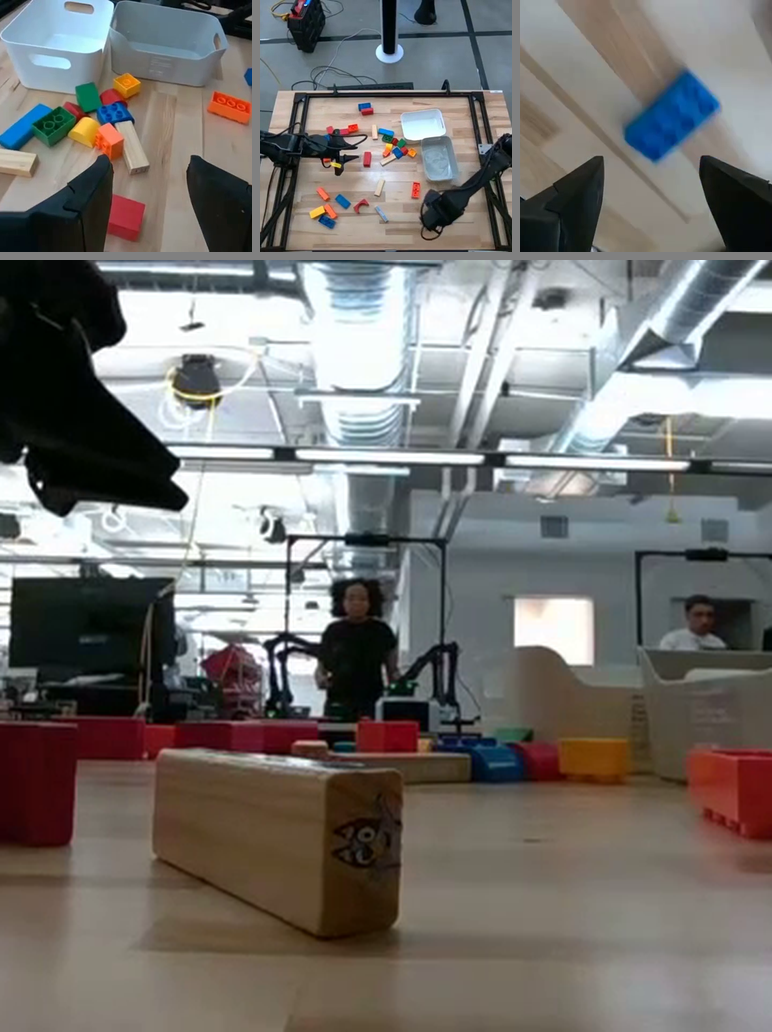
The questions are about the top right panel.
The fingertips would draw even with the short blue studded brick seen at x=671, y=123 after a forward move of 0.057 m.
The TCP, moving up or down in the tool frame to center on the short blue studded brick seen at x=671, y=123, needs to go 0.001 m up.
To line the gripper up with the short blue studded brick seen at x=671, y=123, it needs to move 0.016 m to the right.
